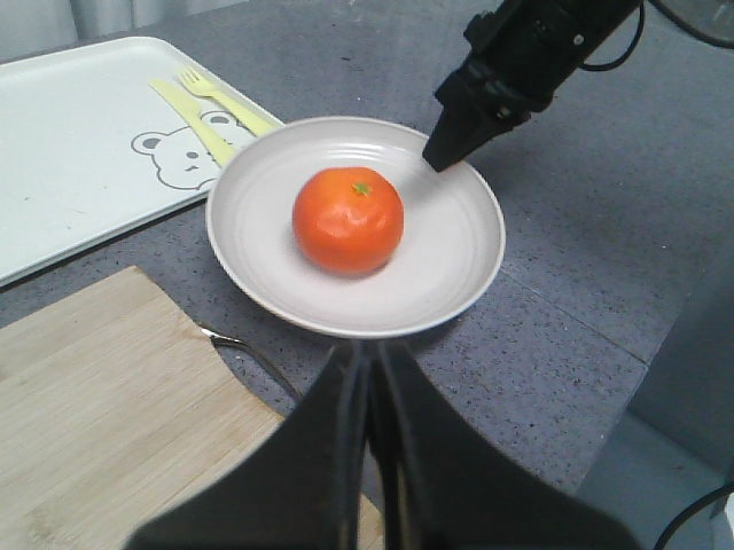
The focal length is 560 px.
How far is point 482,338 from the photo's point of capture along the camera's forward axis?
389 mm

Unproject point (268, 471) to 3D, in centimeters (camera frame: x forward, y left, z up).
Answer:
(7.1, 1.2, -2.8)

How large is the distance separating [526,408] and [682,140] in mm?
441

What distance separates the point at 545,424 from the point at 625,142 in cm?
39.0

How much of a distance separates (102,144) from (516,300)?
0.365 m

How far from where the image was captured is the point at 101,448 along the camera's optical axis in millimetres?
285

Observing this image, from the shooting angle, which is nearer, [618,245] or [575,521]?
[575,521]

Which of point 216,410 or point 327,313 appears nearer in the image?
point 216,410

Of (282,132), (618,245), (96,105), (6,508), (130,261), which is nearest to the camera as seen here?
(6,508)

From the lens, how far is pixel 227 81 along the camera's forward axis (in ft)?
1.969

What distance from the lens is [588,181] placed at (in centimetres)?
55.2

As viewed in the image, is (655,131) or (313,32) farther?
(313,32)

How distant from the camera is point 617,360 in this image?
0.393 m

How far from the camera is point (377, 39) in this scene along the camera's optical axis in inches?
28.71

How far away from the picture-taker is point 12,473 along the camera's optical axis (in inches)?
10.64

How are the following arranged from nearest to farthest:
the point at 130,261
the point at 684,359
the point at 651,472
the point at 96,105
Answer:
the point at 130,261
the point at 96,105
the point at 684,359
the point at 651,472

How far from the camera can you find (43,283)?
37.3 centimetres

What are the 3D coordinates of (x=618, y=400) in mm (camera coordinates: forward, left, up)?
(368, -163, -98)

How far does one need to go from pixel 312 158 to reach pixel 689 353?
103.3 cm

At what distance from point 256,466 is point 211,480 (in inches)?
9.18

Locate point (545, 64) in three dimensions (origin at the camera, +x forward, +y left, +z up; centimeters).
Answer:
(34.7, -10.9, 11.3)

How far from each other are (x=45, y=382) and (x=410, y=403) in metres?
0.284

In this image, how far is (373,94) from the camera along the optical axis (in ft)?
2.048
